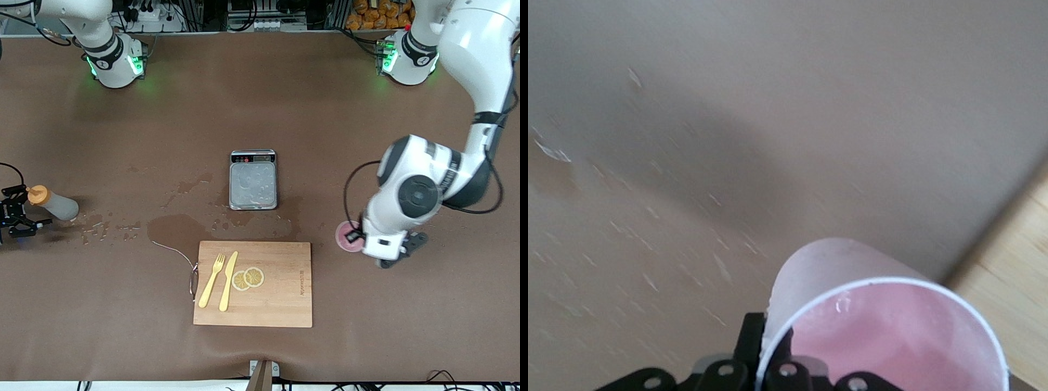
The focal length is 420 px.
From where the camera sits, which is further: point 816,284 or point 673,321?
point 673,321

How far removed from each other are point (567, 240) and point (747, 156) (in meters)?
0.155

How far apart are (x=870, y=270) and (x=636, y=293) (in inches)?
9.66

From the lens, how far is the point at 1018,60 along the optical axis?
0.269 meters

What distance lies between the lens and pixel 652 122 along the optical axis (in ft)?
0.968

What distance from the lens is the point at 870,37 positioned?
272mm

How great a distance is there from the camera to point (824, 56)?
0.277m

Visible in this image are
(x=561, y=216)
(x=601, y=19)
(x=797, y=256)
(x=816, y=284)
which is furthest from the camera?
(x=561, y=216)

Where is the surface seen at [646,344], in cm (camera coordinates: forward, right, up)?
(33.9, -11.4, -12.0)

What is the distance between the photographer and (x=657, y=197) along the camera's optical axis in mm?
308

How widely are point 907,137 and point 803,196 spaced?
0.082 m

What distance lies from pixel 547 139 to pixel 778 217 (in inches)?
6.95

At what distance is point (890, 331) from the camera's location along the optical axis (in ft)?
0.617

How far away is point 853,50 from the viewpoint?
0.275m

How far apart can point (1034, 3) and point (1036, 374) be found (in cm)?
25.9

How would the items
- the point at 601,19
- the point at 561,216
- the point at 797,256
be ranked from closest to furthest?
the point at 797,256
the point at 601,19
the point at 561,216

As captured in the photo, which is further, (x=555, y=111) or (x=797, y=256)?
(x=555, y=111)

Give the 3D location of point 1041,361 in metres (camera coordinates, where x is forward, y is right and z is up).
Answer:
(0.304, 0.187, -0.121)

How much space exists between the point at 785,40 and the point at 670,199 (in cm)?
13.8

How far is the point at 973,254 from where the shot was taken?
30.2cm

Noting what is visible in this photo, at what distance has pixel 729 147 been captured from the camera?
0.971 feet

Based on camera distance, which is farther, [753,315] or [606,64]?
[606,64]

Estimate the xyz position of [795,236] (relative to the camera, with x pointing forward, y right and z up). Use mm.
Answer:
(308, 5, -30)
